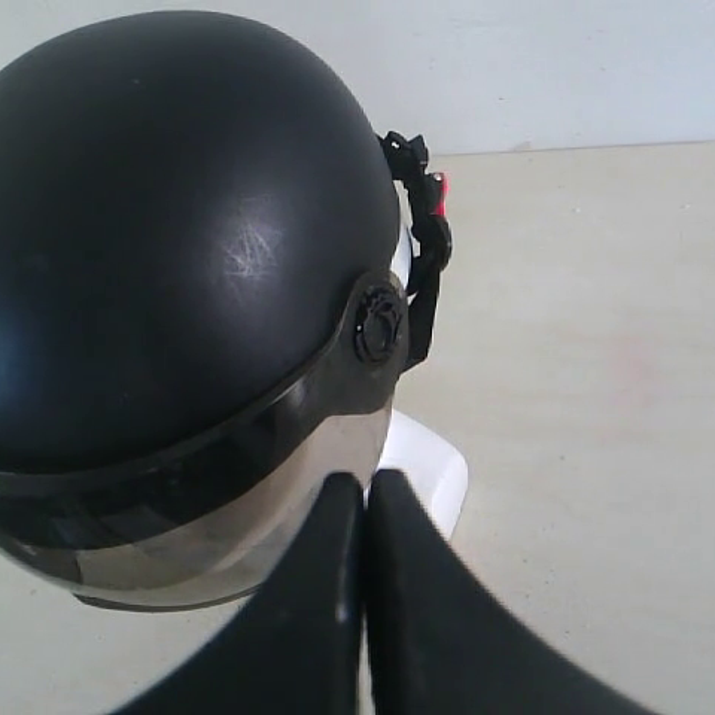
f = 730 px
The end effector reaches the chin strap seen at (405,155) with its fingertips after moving 2.6 centimeters to the right, 2.1 centimeters up and 30.9 centimeters forward.
